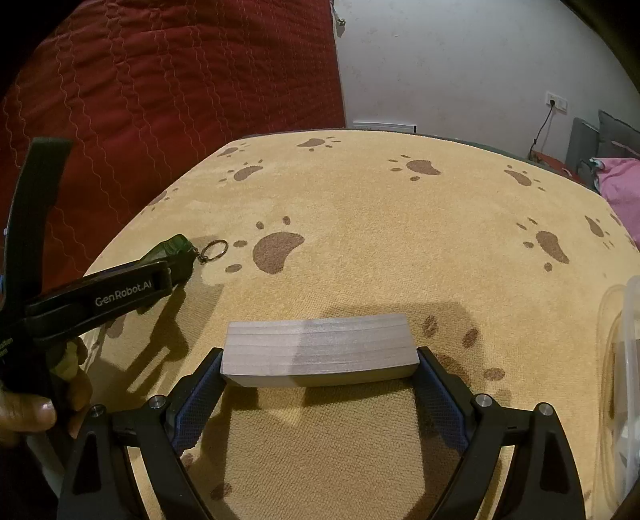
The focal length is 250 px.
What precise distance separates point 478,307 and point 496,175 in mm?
217

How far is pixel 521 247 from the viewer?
0.153 m

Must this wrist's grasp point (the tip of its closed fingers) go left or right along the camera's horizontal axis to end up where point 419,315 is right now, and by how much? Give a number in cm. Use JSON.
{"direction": "right", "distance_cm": 5.5}

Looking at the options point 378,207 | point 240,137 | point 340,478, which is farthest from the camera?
point 240,137

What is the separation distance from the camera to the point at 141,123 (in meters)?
0.255

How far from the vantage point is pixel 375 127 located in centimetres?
130.9

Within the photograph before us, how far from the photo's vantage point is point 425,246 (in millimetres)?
166

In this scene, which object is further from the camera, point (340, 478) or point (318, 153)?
point (318, 153)

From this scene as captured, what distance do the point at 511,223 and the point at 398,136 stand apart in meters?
0.230

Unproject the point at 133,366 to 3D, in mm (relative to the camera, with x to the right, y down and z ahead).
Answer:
(-133, 59, 130)

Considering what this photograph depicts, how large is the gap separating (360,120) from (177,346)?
163.2 cm

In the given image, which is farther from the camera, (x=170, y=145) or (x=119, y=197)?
(x=170, y=145)

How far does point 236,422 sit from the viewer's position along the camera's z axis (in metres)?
0.105

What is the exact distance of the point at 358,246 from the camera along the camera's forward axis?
17.3 centimetres

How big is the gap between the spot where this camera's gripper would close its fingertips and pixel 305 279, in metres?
0.050

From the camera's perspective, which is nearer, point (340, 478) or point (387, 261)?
point (340, 478)

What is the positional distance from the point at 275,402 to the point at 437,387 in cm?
7.6

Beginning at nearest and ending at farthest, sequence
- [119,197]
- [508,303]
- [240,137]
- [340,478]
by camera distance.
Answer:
[340,478]
[508,303]
[119,197]
[240,137]

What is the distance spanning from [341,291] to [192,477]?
0.140 metres

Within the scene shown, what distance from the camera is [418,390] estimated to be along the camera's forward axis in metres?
0.100

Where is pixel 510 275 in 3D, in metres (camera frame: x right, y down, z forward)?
(0.134, -0.005, 0.139)

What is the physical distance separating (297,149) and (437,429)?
0.361 meters

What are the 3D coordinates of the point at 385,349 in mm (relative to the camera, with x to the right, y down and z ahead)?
(28, 30, 105)

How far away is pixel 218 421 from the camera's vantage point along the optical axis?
0.106m

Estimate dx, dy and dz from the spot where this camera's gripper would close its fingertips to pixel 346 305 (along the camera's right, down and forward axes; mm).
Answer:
(13, -23, 14)

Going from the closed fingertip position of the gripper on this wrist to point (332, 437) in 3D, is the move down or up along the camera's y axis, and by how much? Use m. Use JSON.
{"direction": "down", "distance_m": 0.034}

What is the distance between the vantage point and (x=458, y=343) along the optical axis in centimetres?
11.7
